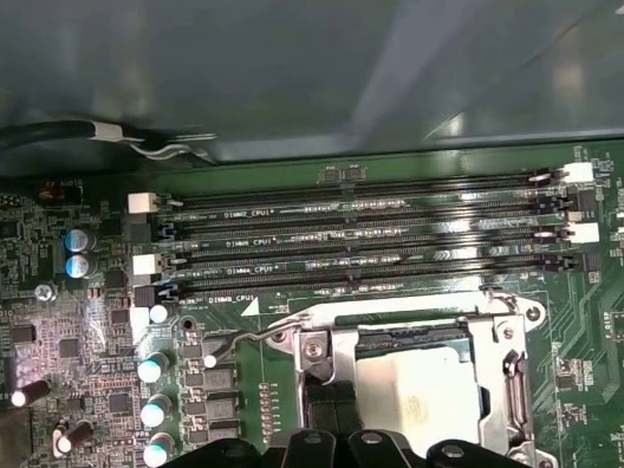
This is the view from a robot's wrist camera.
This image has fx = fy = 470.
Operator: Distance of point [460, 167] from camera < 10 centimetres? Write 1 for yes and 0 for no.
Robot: 0
